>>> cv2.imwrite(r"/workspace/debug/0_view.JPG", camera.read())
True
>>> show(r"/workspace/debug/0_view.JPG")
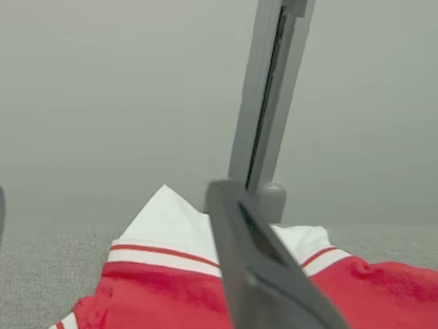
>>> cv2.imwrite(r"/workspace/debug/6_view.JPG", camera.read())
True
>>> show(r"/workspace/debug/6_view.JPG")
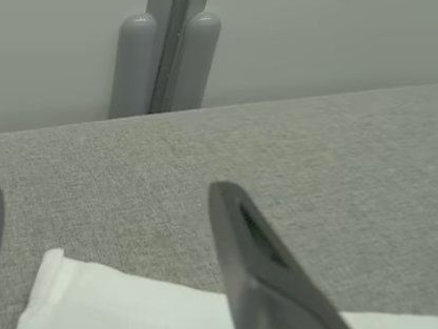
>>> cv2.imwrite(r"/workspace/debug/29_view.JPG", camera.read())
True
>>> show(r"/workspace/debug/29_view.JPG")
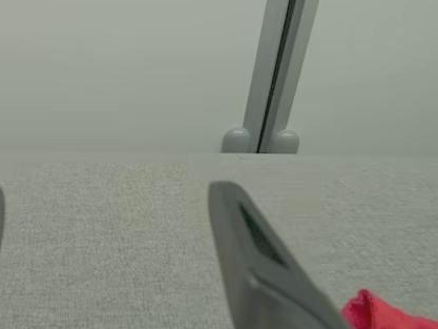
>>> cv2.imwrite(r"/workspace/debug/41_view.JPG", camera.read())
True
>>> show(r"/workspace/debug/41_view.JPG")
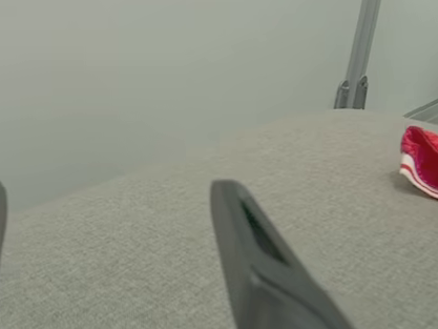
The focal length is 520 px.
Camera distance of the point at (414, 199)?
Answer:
Estimated at 15.6 in.
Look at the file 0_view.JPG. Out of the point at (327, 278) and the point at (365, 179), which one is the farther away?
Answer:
That's the point at (365, 179).
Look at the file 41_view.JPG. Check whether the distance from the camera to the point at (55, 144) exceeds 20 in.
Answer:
yes
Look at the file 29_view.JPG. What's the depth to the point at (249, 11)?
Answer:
27.4 in from the camera.
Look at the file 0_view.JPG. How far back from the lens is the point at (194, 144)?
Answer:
About 27.7 in from the camera.
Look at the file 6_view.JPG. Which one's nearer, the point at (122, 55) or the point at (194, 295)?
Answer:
It's the point at (194, 295).
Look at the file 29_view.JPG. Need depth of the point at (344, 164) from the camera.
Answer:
Close to 17.9 in.
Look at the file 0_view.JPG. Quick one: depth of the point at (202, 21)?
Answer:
I'd say 24.8 in.
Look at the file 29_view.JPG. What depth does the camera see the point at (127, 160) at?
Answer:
Looks like 16.0 in.
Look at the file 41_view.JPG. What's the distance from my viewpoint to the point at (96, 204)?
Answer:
It's about 13.7 in away.
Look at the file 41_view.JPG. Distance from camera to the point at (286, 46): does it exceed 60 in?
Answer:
no
